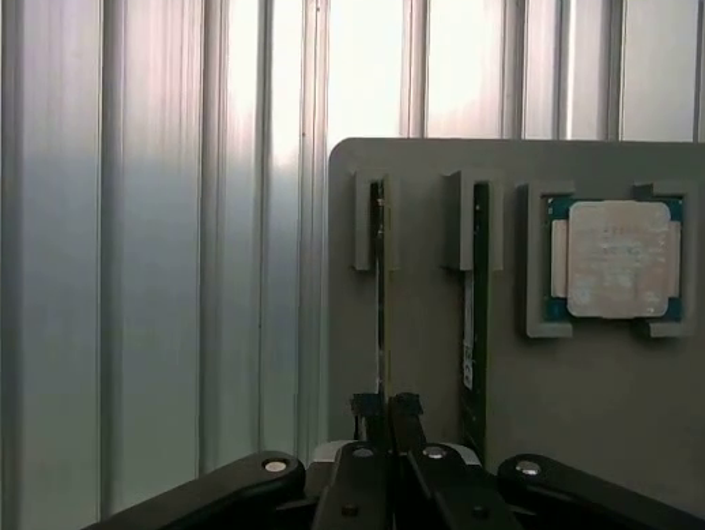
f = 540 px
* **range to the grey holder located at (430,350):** 21 centimetres
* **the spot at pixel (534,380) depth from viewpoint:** 21 centimetres
